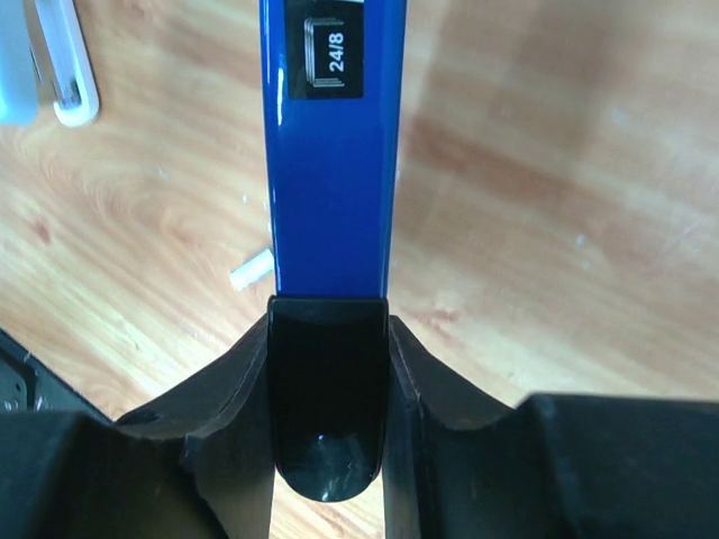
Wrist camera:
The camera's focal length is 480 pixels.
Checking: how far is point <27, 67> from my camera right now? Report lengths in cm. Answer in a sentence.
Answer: From the lens, point <27, 67> is about 20.8 cm away.
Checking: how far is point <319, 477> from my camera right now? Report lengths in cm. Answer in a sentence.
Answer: From the lens, point <319, 477> is about 12.4 cm away.
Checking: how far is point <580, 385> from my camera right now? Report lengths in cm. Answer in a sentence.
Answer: From the lens, point <580, 385> is about 18.3 cm away.
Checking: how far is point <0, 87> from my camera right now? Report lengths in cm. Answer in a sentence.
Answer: From the lens, point <0, 87> is about 20.0 cm away.
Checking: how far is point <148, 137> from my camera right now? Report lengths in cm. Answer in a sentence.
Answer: From the lens, point <148, 137> is about 23.6 cm away.
